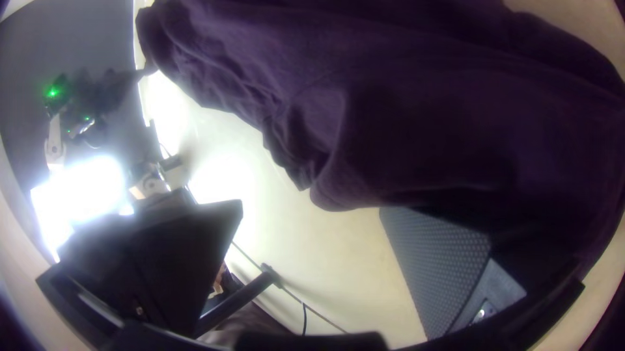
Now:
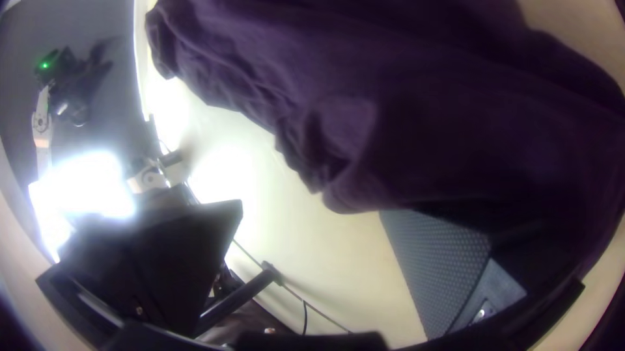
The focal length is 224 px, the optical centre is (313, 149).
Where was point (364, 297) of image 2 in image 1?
[362, 298]
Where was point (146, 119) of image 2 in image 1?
[147, 124]
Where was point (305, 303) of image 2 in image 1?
[304, 306]
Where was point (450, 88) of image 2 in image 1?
[432, 79]
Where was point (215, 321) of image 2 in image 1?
[215, 322]
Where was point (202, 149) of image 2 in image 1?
[201, 153]
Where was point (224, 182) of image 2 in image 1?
[222, 185]
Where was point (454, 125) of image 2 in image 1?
[437, 116]
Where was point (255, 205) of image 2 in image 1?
[253, 206]
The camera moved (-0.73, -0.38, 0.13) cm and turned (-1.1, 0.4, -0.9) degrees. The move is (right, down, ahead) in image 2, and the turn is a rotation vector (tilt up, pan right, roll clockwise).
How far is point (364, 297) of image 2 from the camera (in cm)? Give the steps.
In image 1: (362, 298)
Lens distortion: too large to triangulate
Depth ≈ 21.6 cm
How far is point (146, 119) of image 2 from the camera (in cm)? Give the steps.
In image 1: (147, 124)
Lens distortion: too large to triangulate
Depth ≈ 65.0 cm
